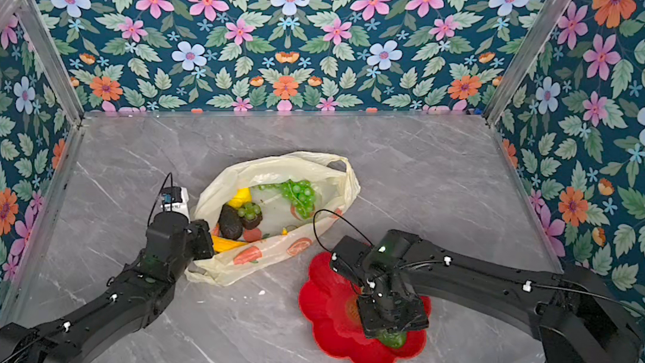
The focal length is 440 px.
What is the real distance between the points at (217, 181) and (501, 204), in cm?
68.6
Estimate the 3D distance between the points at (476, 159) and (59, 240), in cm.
104.8
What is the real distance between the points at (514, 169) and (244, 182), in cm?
74.3
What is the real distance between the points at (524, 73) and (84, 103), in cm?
119.5
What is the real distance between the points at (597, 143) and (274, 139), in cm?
71.6
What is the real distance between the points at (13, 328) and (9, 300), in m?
0.589
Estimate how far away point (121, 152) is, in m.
1.155
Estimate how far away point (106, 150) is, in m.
1.161
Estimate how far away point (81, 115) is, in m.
1.253
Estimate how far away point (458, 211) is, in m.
1.037
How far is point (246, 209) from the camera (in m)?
0.978
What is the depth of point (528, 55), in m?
1.088
